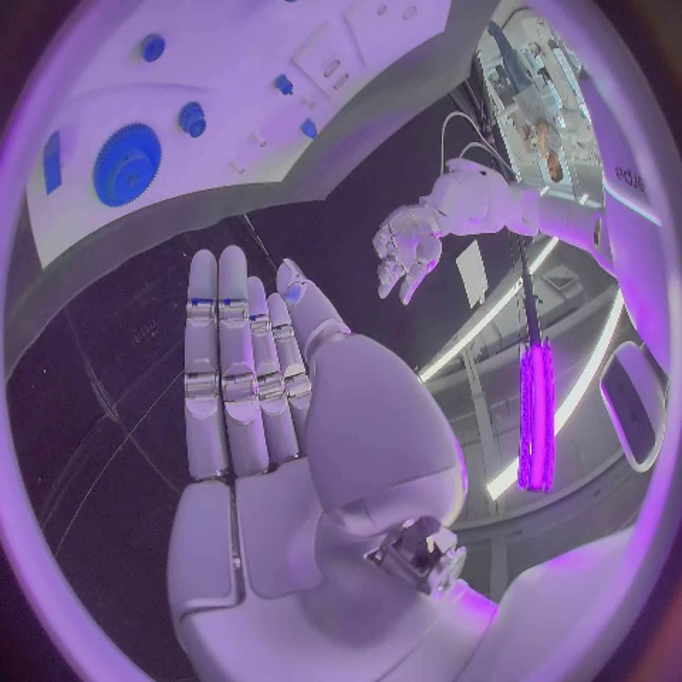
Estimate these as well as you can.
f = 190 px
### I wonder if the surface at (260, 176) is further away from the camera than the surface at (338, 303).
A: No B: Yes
A

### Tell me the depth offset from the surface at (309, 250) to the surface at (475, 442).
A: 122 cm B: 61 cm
A

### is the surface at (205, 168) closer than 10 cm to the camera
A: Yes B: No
B

